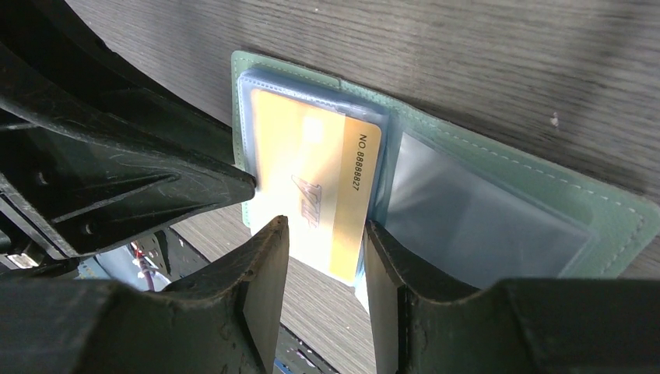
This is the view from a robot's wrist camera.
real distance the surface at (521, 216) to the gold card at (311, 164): 7.9 centimetres
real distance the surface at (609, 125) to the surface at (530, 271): 5.0 centimetres
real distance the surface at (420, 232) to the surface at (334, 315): 10.7 centimetres
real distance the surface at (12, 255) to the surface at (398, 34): 16.5 centimetres
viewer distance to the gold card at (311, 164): 14.2 centimetres
